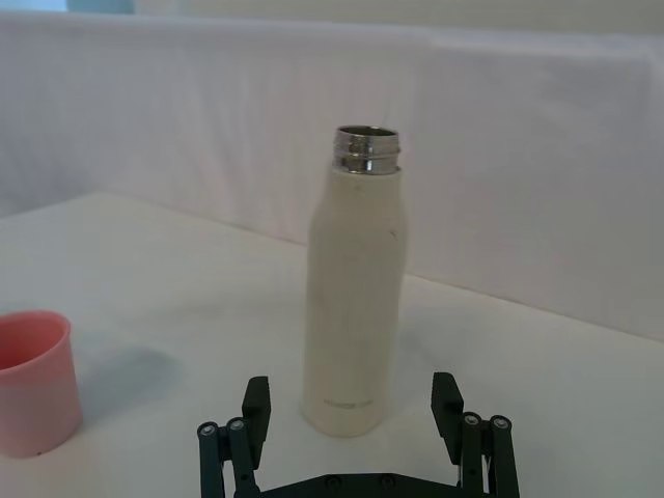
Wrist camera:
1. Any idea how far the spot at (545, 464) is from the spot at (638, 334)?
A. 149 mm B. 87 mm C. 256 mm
C.
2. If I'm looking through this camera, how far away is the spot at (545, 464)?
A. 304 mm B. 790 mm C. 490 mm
A.
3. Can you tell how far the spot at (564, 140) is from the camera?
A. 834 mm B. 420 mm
B.
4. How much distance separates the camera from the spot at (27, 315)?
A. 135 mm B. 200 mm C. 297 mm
C.
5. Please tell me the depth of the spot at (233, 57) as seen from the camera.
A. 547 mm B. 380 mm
A.
